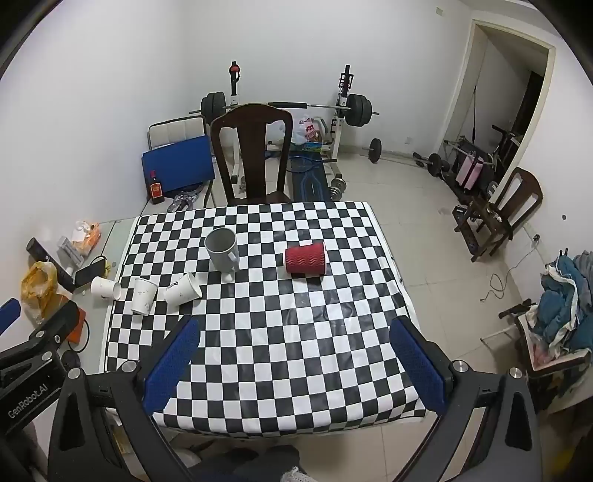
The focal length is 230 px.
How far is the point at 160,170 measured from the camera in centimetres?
114.1

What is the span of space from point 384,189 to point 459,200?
106.8 centimetres

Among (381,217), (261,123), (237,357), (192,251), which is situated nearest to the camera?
(237,357)

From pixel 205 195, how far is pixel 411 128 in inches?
95.66

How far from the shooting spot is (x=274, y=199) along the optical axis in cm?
129.2

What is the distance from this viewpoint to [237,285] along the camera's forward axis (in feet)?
1.927

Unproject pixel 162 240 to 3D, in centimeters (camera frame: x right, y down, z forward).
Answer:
(-43.5, -3.8, 66.1)

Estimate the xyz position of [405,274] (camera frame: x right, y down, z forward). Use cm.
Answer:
(77.7, 16.1, 147.6)

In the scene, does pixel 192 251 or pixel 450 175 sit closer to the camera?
pixel 192 251

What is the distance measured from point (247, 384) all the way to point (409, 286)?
132.8cm

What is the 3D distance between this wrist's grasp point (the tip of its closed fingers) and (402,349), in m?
0.063

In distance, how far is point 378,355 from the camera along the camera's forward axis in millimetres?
492

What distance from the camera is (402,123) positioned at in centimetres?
213.7

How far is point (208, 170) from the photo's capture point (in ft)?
4.138

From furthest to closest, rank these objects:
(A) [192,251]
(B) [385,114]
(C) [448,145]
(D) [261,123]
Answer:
(C) [448,145]
(B) [385,114]
(D) [261,123]
(A) [192,251]

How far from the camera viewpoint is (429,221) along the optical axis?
6.097ft

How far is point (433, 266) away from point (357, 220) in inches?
46.55

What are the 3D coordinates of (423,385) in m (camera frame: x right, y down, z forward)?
(0.055, 0.057, 0.075)

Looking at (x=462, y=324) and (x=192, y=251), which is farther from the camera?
(x=462, y=324)

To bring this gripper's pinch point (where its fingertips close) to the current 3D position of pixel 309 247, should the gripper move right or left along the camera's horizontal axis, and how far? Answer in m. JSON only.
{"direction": "right", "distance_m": 0.037}

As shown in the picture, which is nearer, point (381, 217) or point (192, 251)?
point (192, 251)

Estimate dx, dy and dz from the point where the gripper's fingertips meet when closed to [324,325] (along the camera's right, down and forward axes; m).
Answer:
(0.071, 0.143, 0.406)

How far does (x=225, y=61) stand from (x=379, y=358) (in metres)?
2.325

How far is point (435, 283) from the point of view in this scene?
144.3 cm

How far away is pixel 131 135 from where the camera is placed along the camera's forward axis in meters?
0.890

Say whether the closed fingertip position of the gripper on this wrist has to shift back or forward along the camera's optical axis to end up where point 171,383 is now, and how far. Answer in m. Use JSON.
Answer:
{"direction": "back", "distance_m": 0.051}

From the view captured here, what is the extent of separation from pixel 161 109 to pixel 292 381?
5.737 feet
